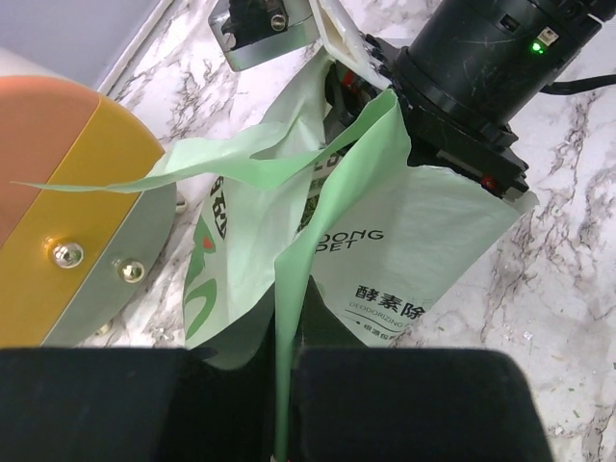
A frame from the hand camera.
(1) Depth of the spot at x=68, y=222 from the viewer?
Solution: 27.8 centimetres
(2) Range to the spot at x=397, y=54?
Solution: 18.3 centimetres
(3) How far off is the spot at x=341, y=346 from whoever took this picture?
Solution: 7.8 centimetres
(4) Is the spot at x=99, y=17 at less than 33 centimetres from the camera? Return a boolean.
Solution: false
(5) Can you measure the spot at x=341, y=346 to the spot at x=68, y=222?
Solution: 27.5 centimetres
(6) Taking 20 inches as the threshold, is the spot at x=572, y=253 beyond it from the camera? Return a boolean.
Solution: false
